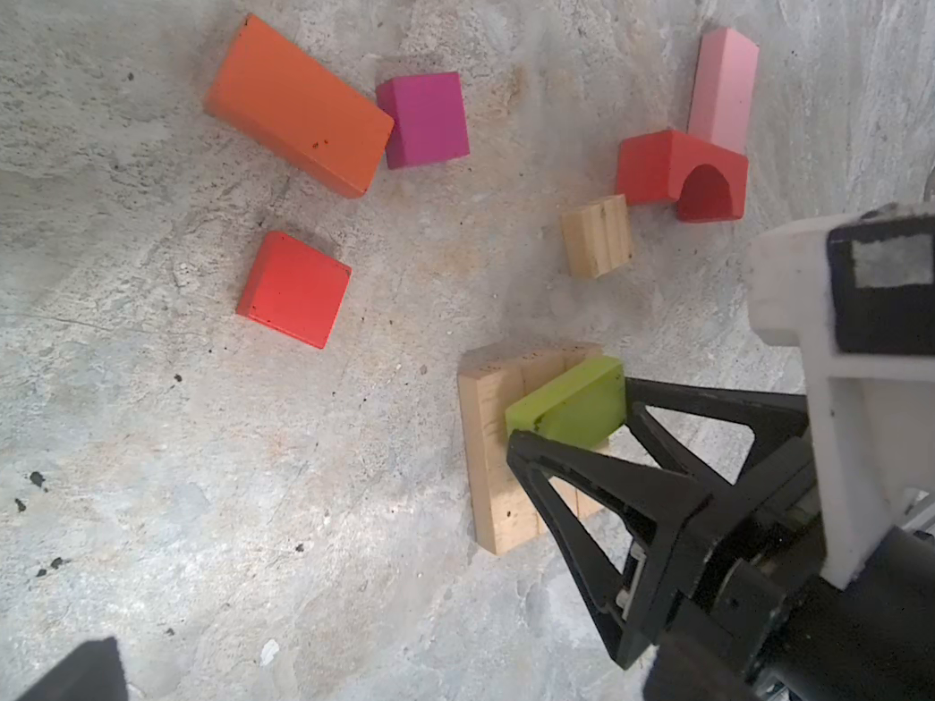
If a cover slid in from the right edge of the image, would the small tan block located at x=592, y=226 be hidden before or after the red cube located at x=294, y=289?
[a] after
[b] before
b
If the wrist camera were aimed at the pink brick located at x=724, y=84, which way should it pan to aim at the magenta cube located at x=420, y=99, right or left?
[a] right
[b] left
b
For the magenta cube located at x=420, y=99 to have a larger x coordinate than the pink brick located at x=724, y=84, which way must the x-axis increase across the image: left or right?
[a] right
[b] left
b
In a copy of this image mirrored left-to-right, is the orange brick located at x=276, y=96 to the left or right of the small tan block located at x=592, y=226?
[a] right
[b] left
a
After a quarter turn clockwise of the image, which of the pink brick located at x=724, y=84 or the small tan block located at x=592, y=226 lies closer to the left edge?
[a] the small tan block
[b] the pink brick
a
